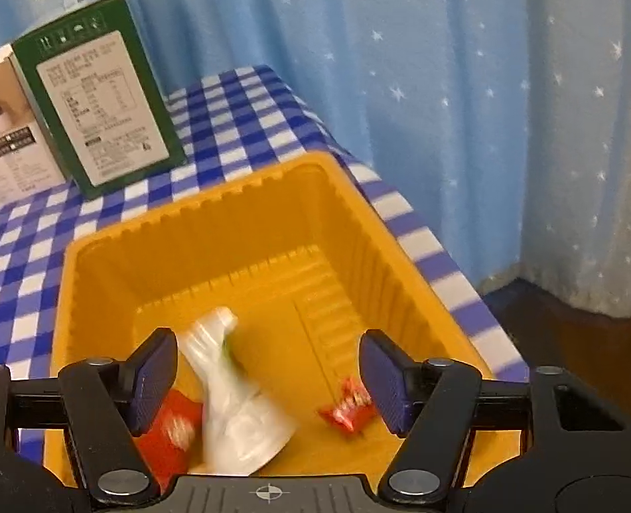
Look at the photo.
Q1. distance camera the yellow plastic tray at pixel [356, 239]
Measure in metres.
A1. 0.312 m.

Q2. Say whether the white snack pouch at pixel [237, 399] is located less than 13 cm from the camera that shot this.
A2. nope

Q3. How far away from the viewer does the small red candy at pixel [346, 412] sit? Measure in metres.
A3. Looks like 0.260 m.

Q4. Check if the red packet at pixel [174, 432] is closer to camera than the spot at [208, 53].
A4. yep

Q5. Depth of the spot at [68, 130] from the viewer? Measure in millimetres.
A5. Approximately 467 mm.

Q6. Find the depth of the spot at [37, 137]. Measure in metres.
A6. Approximately 0.534 m.

